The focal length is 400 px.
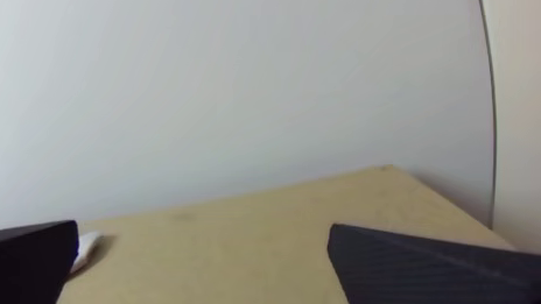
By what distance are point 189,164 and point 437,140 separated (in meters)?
0.429

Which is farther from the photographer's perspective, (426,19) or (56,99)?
(426,19)

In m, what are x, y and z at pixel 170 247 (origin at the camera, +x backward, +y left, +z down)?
(-0.441, 0.112, 0.111)

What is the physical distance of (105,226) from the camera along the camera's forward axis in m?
0.518

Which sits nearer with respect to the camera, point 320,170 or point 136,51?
point 136,51

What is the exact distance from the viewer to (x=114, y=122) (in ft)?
1.798

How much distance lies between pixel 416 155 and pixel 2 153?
0.682 metres

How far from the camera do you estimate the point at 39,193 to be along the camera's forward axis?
0.547 meters

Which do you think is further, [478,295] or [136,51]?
[136,51]

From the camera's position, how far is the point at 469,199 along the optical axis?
0.723 m

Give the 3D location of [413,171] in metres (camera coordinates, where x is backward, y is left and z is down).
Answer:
(-0.674, -0.252, 0.036)

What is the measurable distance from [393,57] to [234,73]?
10.19 inches

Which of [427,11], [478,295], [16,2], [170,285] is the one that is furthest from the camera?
[427,11]

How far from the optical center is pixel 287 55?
57.7 centimetres

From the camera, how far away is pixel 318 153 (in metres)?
0.623

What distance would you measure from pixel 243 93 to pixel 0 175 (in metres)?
0.404

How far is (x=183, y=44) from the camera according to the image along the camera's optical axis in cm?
54.2

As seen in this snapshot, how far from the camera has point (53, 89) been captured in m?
0.515

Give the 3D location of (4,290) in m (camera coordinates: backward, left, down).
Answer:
(-0.062, 0.050, 0.028)

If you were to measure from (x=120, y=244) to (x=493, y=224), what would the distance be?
0.730 m

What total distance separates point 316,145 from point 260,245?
0.787ft

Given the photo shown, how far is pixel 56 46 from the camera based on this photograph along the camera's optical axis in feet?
1.644

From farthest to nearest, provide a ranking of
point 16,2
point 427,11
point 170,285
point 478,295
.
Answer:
point 427,11 > point 16,2 > point 170,285 > point 478,295
